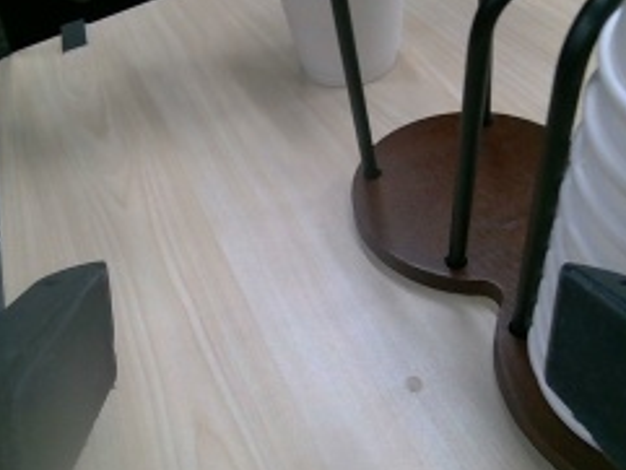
Along the viewing direction, how far away is point (27, 63)?

Point (27, 63) sits about 43.5 centimetres away.

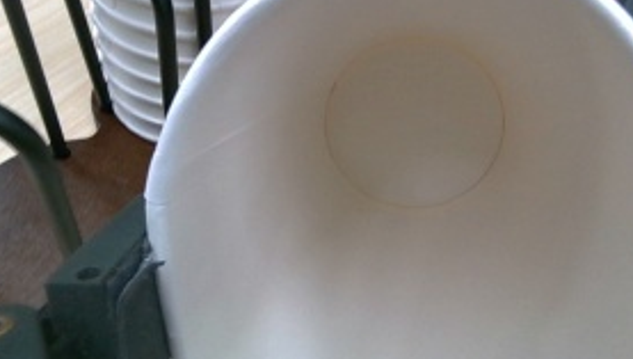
Along the viewing direction, how far away is point (625, 184)?

Point (625, 184) sits about 7.0 centimetres away.

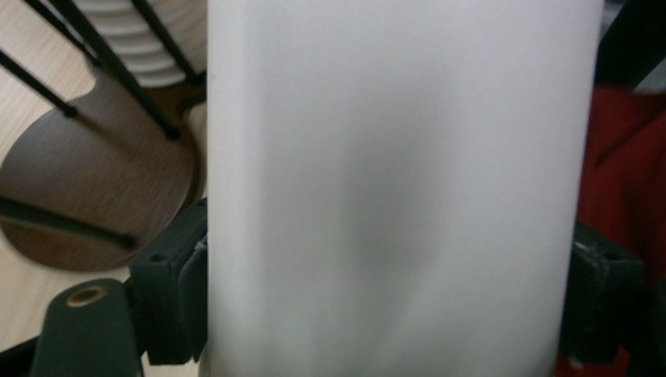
Along the viewing direction, how far away is point (382, 98)?

Point (382, 98) sits about 5.0 centimetres away.

